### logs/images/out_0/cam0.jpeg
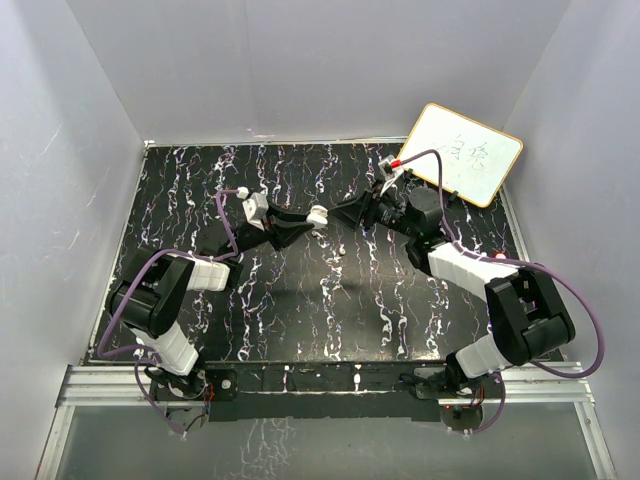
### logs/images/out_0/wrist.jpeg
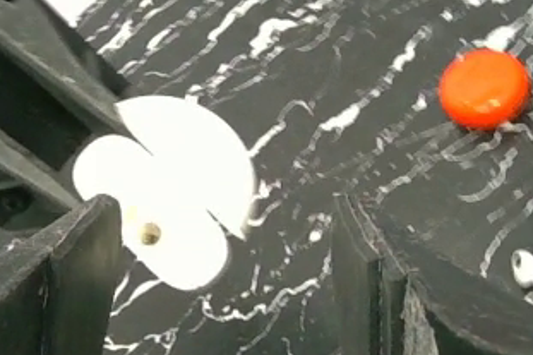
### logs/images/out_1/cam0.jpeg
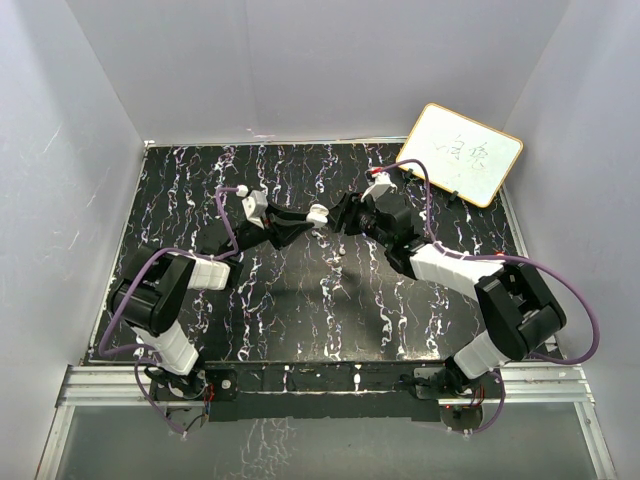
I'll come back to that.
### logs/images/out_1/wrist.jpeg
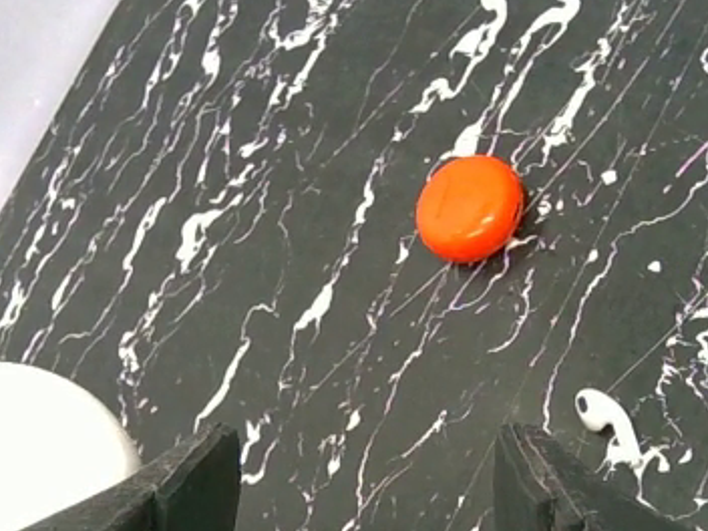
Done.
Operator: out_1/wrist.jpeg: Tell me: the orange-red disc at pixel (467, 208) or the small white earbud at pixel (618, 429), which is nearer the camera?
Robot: small white earbud
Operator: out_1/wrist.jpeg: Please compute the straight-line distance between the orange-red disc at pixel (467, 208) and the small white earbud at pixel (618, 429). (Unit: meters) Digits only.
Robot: 0.116
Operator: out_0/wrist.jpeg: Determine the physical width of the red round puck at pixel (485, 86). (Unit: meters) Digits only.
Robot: 0.051
